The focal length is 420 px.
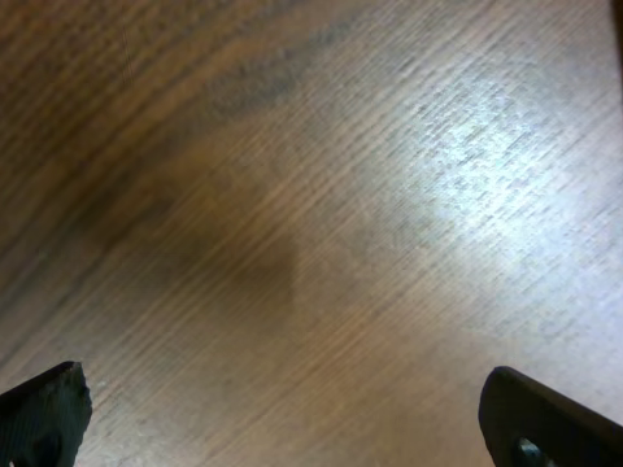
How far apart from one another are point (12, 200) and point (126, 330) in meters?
0.046

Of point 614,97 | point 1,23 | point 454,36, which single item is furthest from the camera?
point 614,97

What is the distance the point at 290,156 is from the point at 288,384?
7.7 centimetres

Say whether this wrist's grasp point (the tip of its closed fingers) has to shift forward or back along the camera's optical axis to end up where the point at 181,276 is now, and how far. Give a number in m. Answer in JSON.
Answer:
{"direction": "forward", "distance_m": 0.022}

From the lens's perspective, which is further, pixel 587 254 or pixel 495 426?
pixel 587 254

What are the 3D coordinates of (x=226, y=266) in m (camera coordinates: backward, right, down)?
(-0.120, -0.024, 0.009)

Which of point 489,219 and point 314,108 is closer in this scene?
point 314,108

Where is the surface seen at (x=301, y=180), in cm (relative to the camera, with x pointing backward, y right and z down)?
(-11.6, -0.3, -1.4)

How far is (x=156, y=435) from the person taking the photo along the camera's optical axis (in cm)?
13.6

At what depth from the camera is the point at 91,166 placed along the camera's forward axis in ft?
0.328

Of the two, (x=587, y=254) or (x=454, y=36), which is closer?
(x=454, y=36)

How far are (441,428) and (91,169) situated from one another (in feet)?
0.518

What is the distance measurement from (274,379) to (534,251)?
0.320 ft

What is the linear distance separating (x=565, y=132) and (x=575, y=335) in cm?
8.3

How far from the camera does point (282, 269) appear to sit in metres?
0.124

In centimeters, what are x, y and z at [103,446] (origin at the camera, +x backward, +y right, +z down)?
(-13.2, -6.8, 7.0)

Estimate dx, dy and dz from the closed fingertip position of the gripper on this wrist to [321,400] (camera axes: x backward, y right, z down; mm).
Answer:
(-54, 10, 24)

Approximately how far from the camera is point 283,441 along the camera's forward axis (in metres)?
0.151

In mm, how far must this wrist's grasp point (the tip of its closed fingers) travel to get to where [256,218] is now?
45

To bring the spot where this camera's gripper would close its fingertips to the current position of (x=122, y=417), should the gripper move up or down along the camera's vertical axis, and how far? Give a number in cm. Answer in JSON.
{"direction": "down", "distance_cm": 2.4}

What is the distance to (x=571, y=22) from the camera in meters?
0.119

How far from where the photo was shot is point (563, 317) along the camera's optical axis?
164 mm

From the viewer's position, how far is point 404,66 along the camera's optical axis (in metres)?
0.111

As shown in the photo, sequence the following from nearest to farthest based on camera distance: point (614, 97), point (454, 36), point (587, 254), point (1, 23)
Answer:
point (1, 23)
point (454, 36)
point (614, 97)
point (587, 254)

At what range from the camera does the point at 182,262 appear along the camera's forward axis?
0.116 m

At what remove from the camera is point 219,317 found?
125 millimetres
